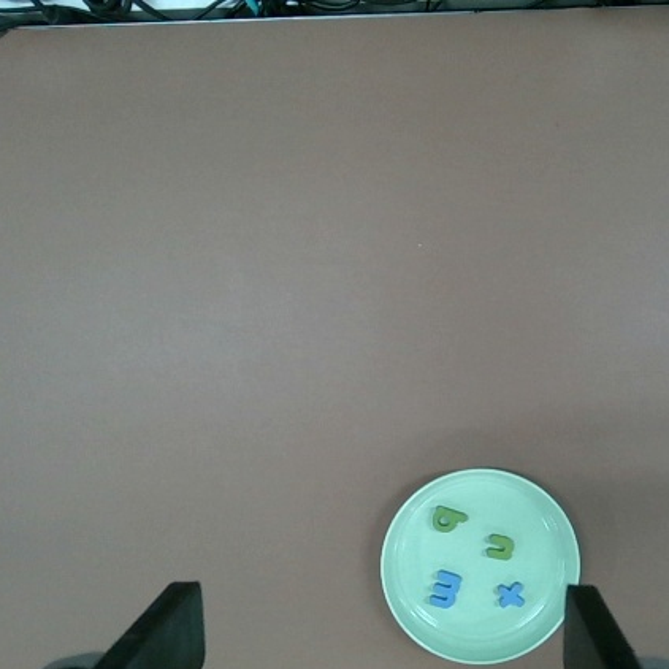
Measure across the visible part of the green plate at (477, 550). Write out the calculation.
True size ≈ 19.8 cm
Edge pixels: (441, 655), (516, 476)
Apparent size = √((516 − 441)² + (655 − 476)²) = 194 px
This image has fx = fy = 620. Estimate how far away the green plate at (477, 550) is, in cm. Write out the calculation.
Distance = focal length × true size ÷ apparent size = 620 × 19.8 ÷ 194 = 63.3 cm
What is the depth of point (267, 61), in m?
0.624
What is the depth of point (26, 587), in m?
0.635
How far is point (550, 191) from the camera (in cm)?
63.3
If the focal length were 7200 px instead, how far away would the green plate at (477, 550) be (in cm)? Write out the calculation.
Distance = focal length × true size ÷ apparent size = 7200 × 19.8 ÷ 194 = 734.8 cm
